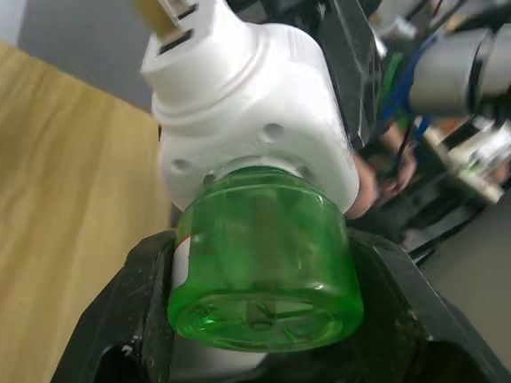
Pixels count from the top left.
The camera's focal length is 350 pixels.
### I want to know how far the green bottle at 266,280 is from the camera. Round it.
7 cm

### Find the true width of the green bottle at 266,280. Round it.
4 cm

